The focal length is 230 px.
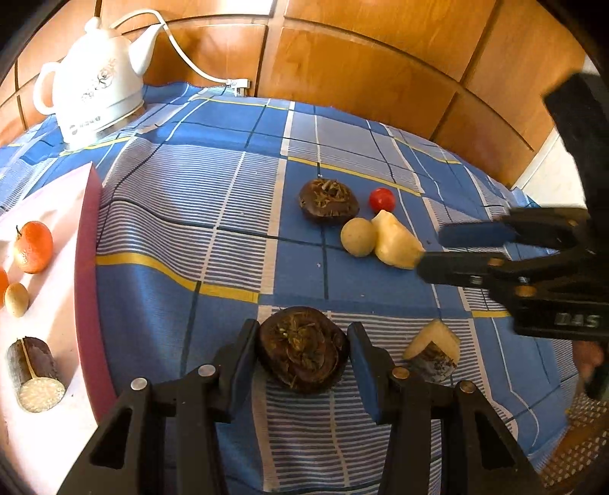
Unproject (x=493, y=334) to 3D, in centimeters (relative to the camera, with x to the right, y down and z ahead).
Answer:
(18.1, 6.5, 16.0)

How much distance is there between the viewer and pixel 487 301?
0.600 ft

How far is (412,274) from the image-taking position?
6.96 inches

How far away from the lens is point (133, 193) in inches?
5.35

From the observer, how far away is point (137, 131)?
0.613ft

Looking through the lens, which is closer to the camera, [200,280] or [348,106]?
[200,280]

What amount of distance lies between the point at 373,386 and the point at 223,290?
9.7 cm

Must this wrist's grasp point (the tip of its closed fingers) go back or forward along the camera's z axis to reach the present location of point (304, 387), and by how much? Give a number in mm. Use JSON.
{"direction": "back", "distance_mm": 34}

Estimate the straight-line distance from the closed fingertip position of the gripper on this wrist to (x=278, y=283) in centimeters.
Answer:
3.1

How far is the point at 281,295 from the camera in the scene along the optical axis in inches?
5.48

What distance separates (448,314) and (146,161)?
0.979ft

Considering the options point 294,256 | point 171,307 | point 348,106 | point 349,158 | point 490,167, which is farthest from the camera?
point 490,167

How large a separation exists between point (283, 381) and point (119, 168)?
0.712ft

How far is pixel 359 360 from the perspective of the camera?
0.090 meters

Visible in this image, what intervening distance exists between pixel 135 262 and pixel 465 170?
20.09 inches

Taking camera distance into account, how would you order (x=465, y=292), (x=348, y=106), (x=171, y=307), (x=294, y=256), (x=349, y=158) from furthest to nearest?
(x=348, y=106), (x=349, y=158), (x=465, y=292), (x=294, y=256), (x=171, y=307)

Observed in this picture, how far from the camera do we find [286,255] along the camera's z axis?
157 mm

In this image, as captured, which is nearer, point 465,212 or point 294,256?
point 294,256

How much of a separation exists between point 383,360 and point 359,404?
0.151 ft

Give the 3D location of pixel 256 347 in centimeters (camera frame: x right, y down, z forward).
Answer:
(-2.2, 3.9, 10.5)

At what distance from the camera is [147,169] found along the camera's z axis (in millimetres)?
160

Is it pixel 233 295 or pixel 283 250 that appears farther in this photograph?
pixel 283 250

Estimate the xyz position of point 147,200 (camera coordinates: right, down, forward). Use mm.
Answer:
(-114, -48, 141)

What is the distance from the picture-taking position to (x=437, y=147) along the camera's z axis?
0.381 metres

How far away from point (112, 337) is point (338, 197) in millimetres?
180

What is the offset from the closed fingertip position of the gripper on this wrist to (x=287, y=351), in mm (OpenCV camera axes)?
(-6, 4, -31)

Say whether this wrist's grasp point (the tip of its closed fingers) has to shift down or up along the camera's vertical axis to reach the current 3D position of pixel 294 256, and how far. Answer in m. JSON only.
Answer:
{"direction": "up", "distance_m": 0.041}
